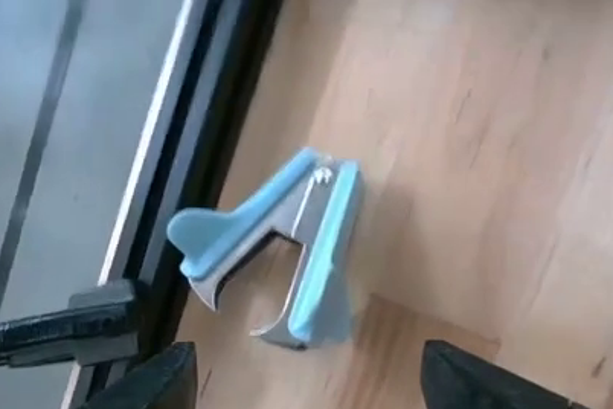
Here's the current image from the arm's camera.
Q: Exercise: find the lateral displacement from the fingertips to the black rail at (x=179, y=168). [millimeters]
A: left 40 mm
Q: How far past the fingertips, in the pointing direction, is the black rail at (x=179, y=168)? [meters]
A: 0.06 m
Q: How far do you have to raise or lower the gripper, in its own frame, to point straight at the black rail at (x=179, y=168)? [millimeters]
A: up 32 mm
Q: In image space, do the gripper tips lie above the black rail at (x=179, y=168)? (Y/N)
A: N
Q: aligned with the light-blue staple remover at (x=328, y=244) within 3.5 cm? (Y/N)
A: Y
